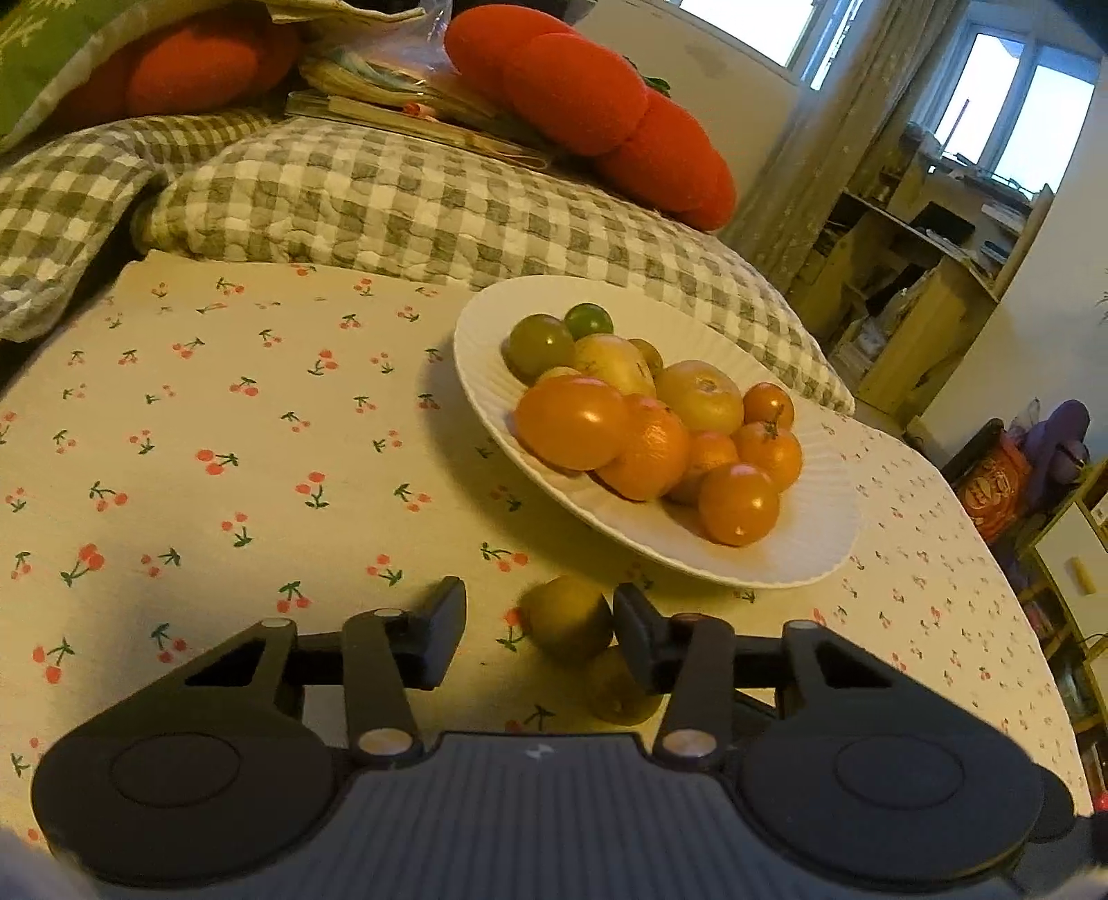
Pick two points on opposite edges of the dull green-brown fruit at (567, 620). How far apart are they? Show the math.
True size ~ 2.8 cm
Edges: (551, 580), (585, 661)
Size in the image = sqrt((585 - 551)**2 + (661 - 580)**2) = 88 px
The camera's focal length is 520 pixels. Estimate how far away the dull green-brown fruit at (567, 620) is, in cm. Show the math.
Distance = focal length * true size / size in the image = 520 * 2.8 / 88 = 16.5 cm
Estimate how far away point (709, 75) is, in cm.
164.2
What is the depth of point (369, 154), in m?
0.279
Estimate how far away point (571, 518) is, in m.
0.210
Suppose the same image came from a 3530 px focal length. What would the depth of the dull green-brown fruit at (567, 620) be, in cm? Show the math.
Distance = focal length * true size / size in the image = 3530 * 2.8 / 88 = 112.3 cm
